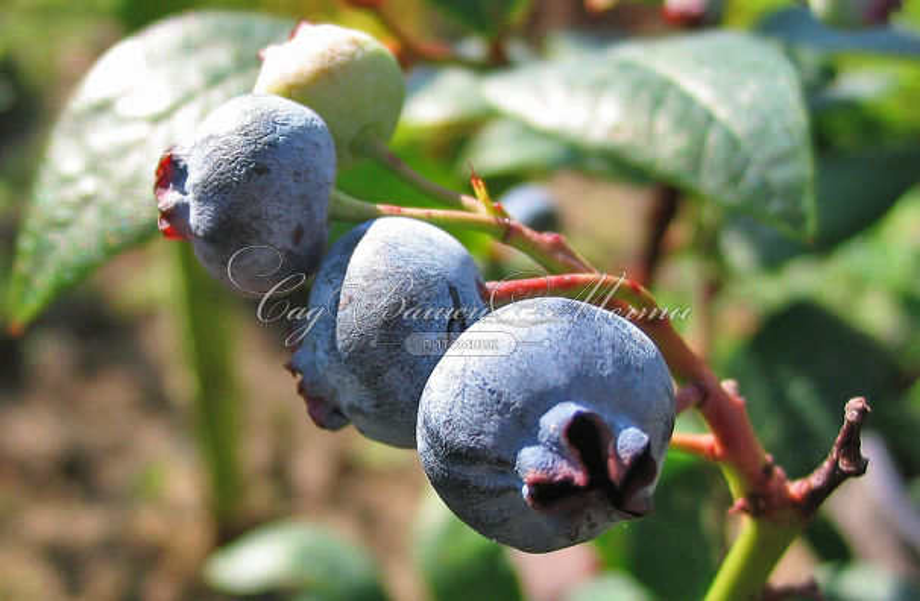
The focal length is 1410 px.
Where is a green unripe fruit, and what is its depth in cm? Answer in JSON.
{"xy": [337, 82], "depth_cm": 10.6}
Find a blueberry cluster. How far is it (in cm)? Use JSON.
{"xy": [424, 328], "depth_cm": 9.2}
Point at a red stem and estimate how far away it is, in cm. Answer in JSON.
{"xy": [682, 368], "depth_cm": 9.9}
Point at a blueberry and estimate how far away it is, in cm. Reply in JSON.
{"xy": [545, 422], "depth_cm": 8.4}
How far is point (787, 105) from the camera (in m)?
0.131
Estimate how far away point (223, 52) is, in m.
0.155
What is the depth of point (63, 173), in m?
0.141
